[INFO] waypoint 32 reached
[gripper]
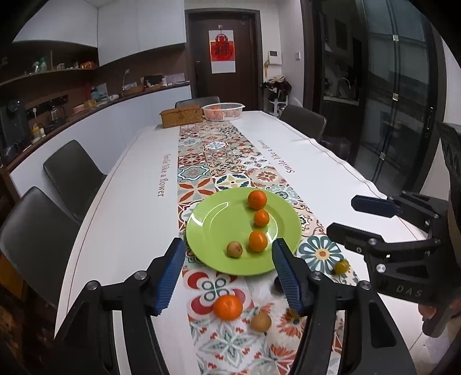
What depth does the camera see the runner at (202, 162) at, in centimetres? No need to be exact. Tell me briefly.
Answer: Around 59 cm.
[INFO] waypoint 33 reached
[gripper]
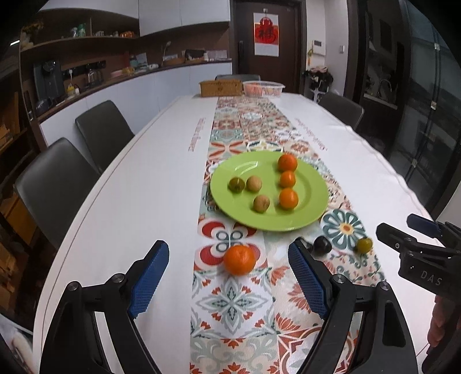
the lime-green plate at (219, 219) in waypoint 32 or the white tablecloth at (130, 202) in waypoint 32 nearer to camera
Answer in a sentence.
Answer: Pretty sure it's the lime-green plate.
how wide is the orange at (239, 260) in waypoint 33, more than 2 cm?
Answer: yes
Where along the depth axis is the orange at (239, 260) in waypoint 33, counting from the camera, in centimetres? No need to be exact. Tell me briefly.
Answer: About 20 cm.
